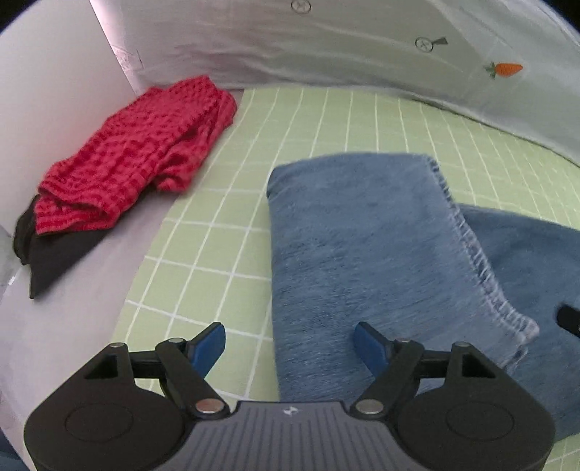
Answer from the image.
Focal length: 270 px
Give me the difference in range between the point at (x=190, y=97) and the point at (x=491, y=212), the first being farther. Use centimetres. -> About 13.7 cm
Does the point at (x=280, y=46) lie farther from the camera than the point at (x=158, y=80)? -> No
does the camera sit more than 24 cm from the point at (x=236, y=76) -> Yes
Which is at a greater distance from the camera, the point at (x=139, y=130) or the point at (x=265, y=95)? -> The point at (x=265, y=95)
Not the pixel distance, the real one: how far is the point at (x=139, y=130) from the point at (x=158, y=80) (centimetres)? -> About 21.2 cm
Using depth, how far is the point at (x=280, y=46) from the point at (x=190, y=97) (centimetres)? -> About 16.1 cm
